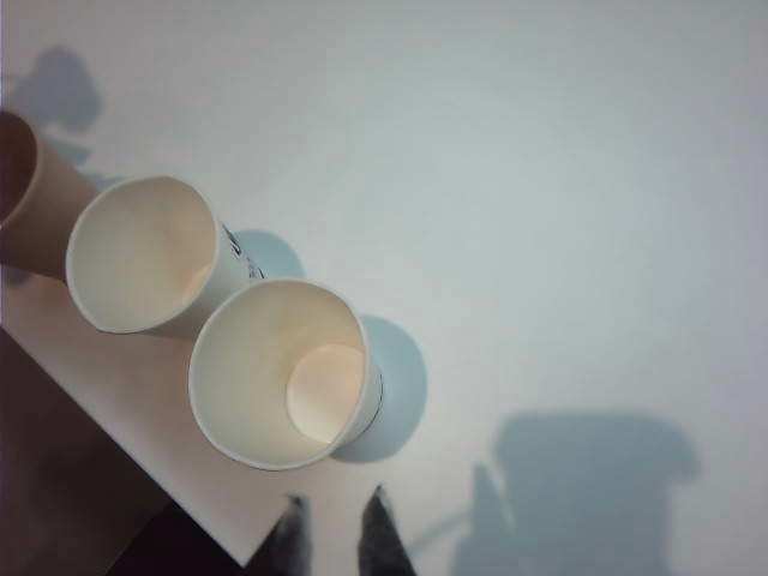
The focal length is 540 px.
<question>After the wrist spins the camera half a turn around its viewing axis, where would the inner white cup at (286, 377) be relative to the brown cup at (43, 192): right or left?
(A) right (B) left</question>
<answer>(B) left</answer>
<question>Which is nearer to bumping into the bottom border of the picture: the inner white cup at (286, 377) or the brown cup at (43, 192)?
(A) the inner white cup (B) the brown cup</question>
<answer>(A) the inner white cup</answer>
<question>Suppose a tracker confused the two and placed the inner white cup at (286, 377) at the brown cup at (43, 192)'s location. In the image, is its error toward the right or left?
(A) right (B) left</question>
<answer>(B) left</answer>
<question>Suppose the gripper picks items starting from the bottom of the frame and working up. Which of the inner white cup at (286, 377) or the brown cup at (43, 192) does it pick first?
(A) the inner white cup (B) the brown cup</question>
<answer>(A) the inner white cup</answer>
